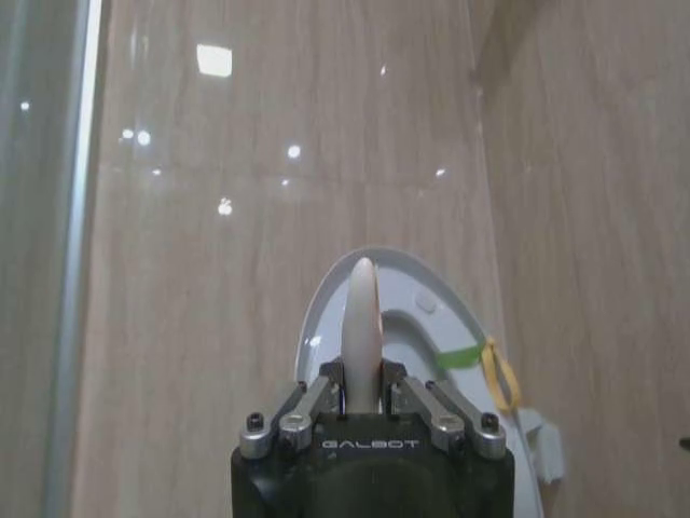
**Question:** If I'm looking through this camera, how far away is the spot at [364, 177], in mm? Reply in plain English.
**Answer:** The camera is separated from the spot at [364, 177] by 1019 millimetres.

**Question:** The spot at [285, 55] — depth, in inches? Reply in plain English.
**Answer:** The distance from the camera to the spot at [285, 55] is 40.5 inches.

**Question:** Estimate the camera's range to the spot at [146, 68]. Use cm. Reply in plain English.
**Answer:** From where the picture was taken, the spot at [146, 68] is about 90.4 centimetres away.

